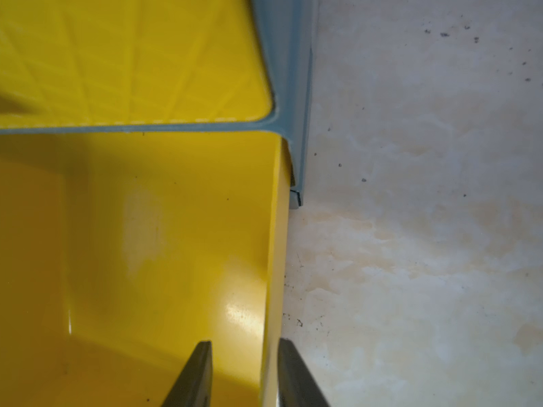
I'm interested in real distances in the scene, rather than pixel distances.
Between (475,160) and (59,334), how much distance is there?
0.345 meters

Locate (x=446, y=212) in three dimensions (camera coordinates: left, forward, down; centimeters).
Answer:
(-13.6, 19.6, 0.7)

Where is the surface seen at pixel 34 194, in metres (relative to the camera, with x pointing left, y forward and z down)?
(0.166, 0.143, -0.006)

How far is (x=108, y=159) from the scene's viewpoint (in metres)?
0.154

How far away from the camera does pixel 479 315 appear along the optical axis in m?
0.183

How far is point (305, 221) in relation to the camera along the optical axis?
21.2 centimetres

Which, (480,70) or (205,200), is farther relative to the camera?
(480,70)

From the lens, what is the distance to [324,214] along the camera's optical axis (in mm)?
210

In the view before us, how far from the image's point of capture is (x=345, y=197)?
0.209 meters

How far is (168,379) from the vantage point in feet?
0.498

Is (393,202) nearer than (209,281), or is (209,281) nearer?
(209,281)

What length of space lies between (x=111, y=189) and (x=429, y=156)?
25.0 cm

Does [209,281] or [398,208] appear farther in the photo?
[398,208]

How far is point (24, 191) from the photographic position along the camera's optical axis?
13.8 cm

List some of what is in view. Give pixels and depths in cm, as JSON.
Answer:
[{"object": "drawer floor", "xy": [136, 247], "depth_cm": 15.5}]

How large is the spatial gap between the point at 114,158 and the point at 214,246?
0.094 metres

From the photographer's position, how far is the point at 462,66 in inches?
8.22

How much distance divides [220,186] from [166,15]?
111 millimetres
